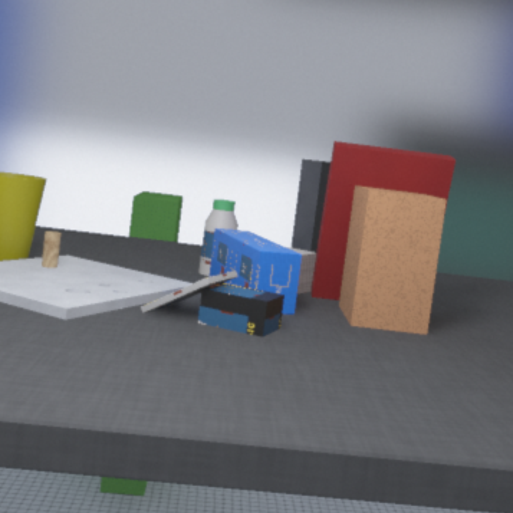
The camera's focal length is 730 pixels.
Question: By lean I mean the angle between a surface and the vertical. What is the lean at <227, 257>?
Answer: 0 deg

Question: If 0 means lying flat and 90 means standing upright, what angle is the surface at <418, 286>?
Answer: 90 deg

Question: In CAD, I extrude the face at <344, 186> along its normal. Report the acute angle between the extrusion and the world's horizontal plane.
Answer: 12 deg

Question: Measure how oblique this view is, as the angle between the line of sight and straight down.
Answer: 82 deg

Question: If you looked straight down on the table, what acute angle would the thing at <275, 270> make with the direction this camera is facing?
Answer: 20 deg

